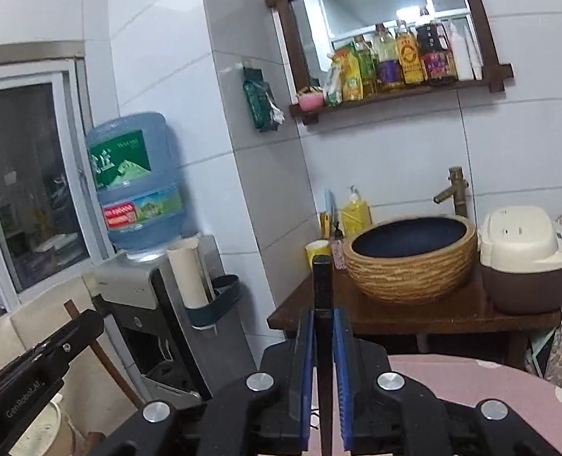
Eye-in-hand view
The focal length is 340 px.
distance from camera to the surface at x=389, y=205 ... 1.146 metres
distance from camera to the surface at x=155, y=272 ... 0.834 metres
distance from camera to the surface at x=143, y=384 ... 1.070 metres
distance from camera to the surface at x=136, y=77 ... 1.018 metres
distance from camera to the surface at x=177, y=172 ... 1.040 metres
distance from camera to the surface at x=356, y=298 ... 0.926 metres
